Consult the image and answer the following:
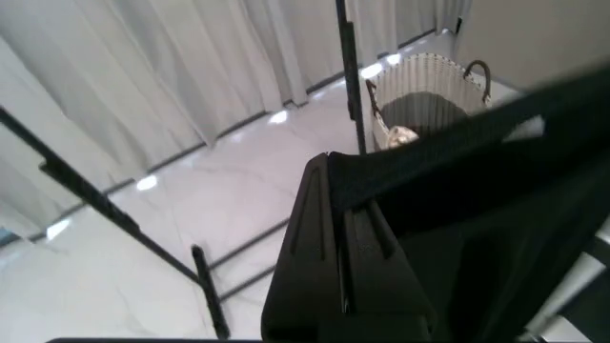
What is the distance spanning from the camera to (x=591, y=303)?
18.59 inches

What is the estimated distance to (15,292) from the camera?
132.1cm

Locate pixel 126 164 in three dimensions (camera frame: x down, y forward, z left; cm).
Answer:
(-5.7, 152.3, 89.2)

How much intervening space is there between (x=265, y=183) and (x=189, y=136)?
1.721ft

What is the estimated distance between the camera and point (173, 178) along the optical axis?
1.58 metres

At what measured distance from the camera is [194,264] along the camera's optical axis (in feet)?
4.11

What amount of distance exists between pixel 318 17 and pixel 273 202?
3.235 ft

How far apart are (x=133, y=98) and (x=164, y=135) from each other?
0.24m

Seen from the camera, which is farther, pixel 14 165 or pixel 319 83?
pixel 319 83

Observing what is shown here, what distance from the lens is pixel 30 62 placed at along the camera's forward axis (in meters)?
1.13

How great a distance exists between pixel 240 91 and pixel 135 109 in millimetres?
516

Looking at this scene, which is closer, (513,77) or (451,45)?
(513,77)

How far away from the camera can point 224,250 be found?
1.27 metres

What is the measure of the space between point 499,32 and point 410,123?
0.72 metres

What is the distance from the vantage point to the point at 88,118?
1342mm

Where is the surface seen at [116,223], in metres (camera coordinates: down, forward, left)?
(0.118, 0.754, 0.465)

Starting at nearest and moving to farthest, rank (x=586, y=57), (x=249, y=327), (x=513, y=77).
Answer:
(x=249, y=327) < (x=586, y=57) < (x=513, y=77)

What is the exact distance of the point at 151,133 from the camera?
5.055 ft

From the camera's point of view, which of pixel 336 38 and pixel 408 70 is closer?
pixel 408 70

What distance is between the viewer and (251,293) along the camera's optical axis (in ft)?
3.68

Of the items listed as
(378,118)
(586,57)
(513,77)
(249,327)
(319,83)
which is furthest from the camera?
(319,83)

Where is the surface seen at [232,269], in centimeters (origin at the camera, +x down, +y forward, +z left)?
(36.6, 120.1, 28.3)

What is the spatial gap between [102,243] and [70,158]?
0.42 meters
